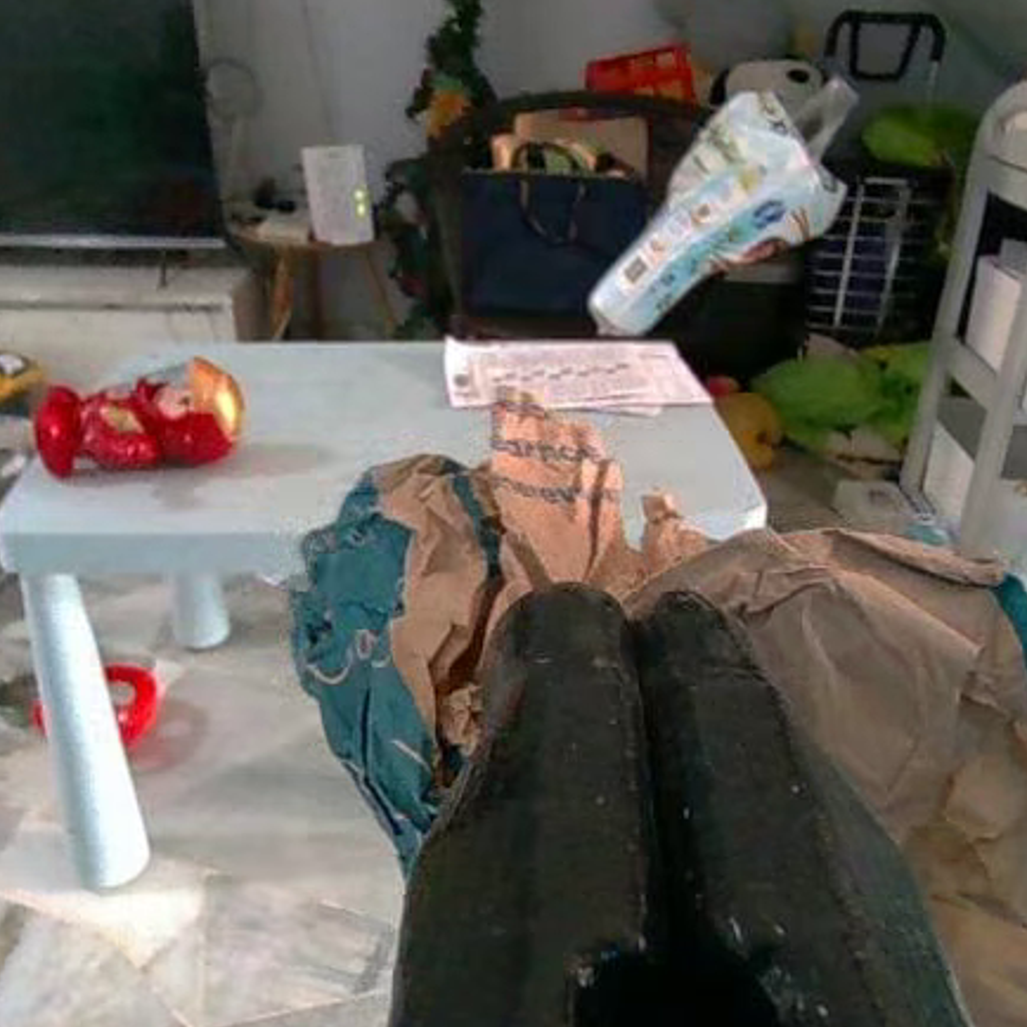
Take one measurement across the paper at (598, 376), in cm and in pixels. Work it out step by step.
Physical size ≈ 31.1 cm
Edge pixels: (445, 375), (694, 378)
Size in pixels = √((694 - 445)² + (378 - 375)²) = 249 px
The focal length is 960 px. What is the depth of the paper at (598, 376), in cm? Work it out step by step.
Distance from the camera = focal length · physical size / size in pixels = 960 · 31.1 / 249 = 119.9 cm
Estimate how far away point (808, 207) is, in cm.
147.7
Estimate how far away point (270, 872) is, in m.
1.093
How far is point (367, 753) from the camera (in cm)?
12.2
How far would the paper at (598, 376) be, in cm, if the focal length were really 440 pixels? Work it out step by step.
Distance from the camera = focal length · physical size / size in pixels = 440 · 31.1 / 249 = 55.0 cm
